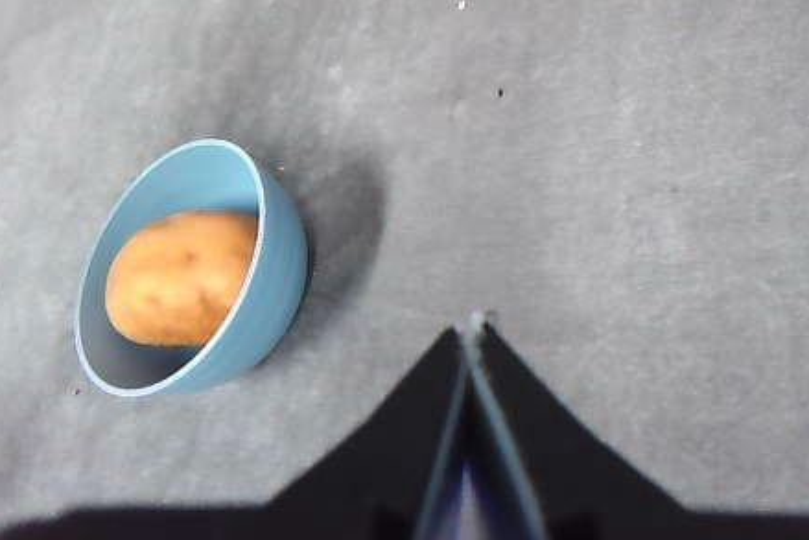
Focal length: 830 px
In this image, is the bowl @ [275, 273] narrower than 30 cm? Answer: yes
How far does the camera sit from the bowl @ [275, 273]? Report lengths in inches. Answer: 13.9 in
